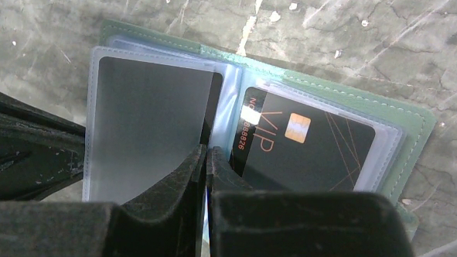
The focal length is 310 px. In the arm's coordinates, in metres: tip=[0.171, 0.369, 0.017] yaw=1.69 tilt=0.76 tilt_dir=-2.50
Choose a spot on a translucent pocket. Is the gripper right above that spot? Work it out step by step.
Translucent pocket: pixel (148, 125)
Where the gripper would land: (219, 145)
Gap right in the picture: about -0.022 m
Gap up in the picture: about 0.015 m
Picture right, in the arm's axes = (cos(yaw), sin(yaw)) = (cos(1.69), sin(1.69)) = (-0.119, 0.993)
Picture up, in the arm's axes = (-sin(yaw), cos(yaw)) = (-0.993, -0.119)
Move = gap right * picture right + gap up * picture up = -0.022 * (-0.119, 0.993) + 0.015 * (-0.993, -0.119) = (-0.012, -0.024) m
Goal = tip + move = (0.171, 0.369) + (-0.012, -0.024) = (0.159, 0.345) m
Length of the move = sqrt((-0.012)^2 + (-0.024)^2) = 0.027 m
Lined up (within 0.02 m)? 0.027 >= 0.02, so no
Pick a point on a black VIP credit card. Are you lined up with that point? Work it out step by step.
Black VIP credit card: pixel (314, 152)
Where the gripper would land: (219, 145)
Gap right in the picture: about 0.048 m
Gap up in the picture: about 0.008 m, ignoring height (the point only appears below the landing spot because of the viewpoint)
Picture right, in the arm's axes = (cos(yaw), sin(yaw)) = (cos(1.69), sin(1.69)) = (-0.119, 0.993)
Picture up, in the arm's axes = (-sin(yaw), cos(yaw)) = (-0.993, -0.119)
Move = gap right * picture right + gap up * picture up = 0.048 * (-0.119, 0.993) + 0.008 * (-0.993, -0.119) = (-0.014, 0.047) m
Goal = tip + move = (0.171, 0.369) + (-0.014, 0.047) = (0.157, 0.416) m
Length of the move = sqrt((-0.014)^2 + 0.047^2) = 0.049 m
Lined up (within 0.02 m)? 0.049 >= 0.02, so no
